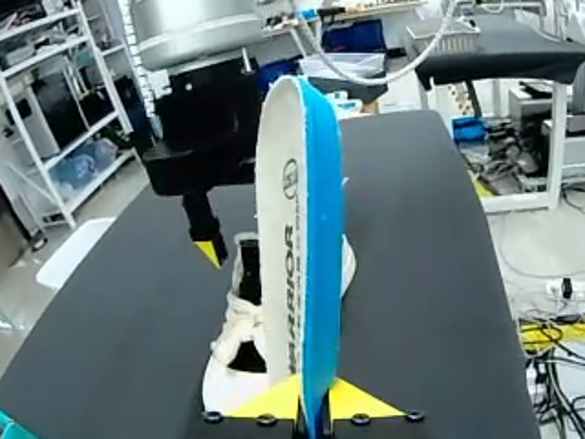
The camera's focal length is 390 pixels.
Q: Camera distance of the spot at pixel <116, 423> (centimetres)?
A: 34.4 cm
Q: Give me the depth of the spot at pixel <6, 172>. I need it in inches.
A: 103.3 in
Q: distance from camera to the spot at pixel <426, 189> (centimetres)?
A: 54.1 cm
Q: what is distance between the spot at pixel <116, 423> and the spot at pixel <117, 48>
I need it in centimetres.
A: 395.7 cm
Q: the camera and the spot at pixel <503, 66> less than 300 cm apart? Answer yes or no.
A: yes
